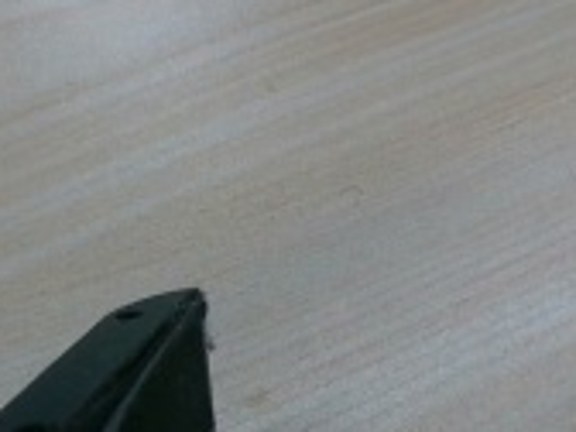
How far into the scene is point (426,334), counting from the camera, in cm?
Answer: about 12.1 cm
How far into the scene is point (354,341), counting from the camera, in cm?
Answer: about 12.1 cm
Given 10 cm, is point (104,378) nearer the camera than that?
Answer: yep
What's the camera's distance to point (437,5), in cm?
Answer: about 16.8 cm
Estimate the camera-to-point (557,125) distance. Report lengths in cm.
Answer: about 14.4 cm
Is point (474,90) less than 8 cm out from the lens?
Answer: nope
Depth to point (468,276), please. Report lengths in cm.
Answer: about 12.6 cm
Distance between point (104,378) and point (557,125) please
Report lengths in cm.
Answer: about 10.7 cm
